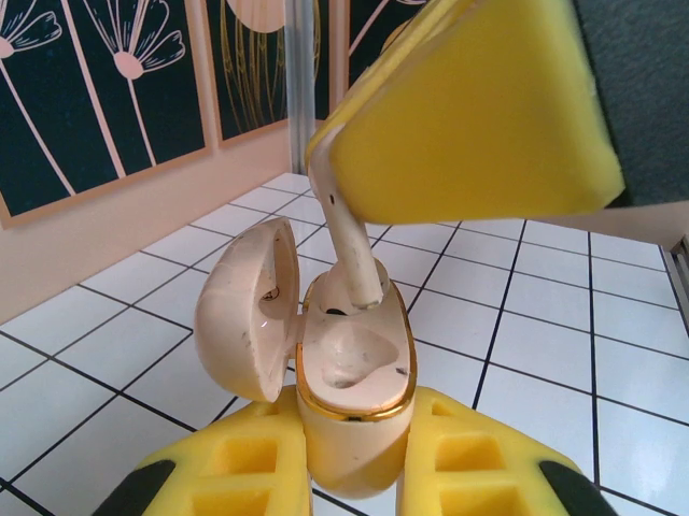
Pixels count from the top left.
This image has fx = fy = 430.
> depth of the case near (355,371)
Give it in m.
0.078m
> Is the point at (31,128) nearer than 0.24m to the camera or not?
no
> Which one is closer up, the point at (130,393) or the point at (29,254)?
the point at (130,393)
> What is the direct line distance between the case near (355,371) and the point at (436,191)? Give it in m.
0.036m
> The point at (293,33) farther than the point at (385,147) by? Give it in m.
0.758m
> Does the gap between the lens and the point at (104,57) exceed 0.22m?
yes
